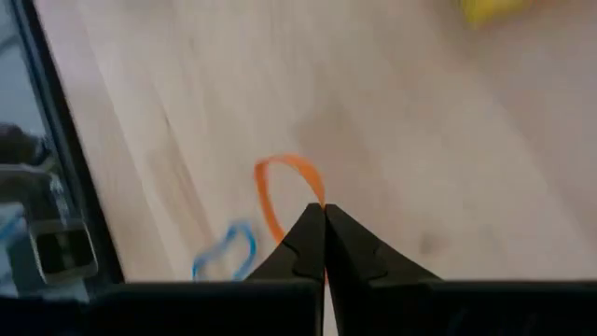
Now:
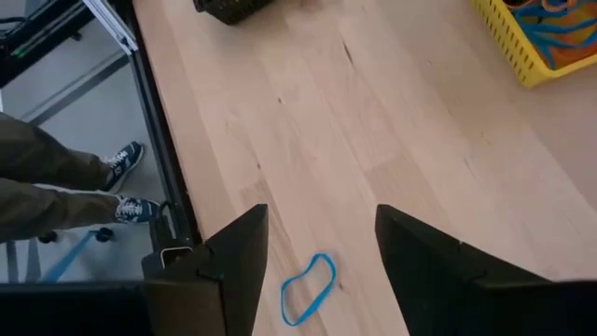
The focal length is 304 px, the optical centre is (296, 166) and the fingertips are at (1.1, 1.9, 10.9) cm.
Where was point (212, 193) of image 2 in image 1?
[112, 157]
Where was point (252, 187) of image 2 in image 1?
[160, 149]
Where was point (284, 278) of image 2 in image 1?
[197, 251]
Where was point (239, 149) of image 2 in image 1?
[144, 101]
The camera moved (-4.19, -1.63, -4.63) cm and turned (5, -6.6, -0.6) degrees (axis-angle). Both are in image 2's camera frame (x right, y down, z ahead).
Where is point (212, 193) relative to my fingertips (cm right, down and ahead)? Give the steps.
Match in image 1: (112, 157)
Lens distortion: small
Without the rotation = (112, 157) rotated by (-5, 6.6, 0.6) degrees = (157, 182)
Disparity in x = 157 − 212 = -55 px
Pixels from centre = 157 − 296 = -139 px
Depth = (focal length × move right − pixels from centre × move ahead) ÷ disparity = (304 × (-4.19) − (-139) × (-4.63)) ÷ (-55) = (-1273.76 − 643.57) ÷ (-55) = -1917.33 ÷ (-55) = 34.9 cm
Right of the camera = (x − centre x) × depth ÷ focal length = (212 − 296) × 34.9 ÷ 304 = -9.6 cm
Down from the camera = (y − centre y) × depth ÷ focal length = (193 − 166) × 34.9 ÷ 304 = 3.1 cm
Offset = (right, down, depth) − fingertips = (-9.6, 3.1, 34.9) − (1.1, 1.9, 10.9) = (-10.7, 1.2, 24.0) cm
If I closed now, would that point be between the fingertips? no
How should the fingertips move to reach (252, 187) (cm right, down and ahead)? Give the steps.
Match in image 1: (160, 149)
Lens distortion: small
Without the rotation = (160, 149) rotated by (-5, 6.6, 0.6) degrees = (200, 175)
Disparity in x = 200 − 252 = -52 px
Pixels from centre = 200 − 296 = -96 px
Depth = (focal length × move right − pixels from centre × move ahead) ÷ disparity = (304 × (-4.19) − (-96) × (-4.63)) ÷ (-52) = (-1273.76 − 444.48) ÷ (-52) = -1718.24 ÷ (-52) = 33.0 cm
Right of the camera = (x − centre x) × depth ÷ focal length = (252 − 296) × 33.0 ÷ 304 = -4.8 cm
Down from the camera = (y − centre y) × depth ÷ focal length = (187 − 166) × 33.0 ÷ 304 = 2.3 cm
Offset = (right, down, depth) − fingertips = (-4.8, 2.3, 33.0) − (1.1, 1.9, 10.9) = (-5.9, 0.4, 22.1) cm
If I closed now, would that point be between the fingertips? no
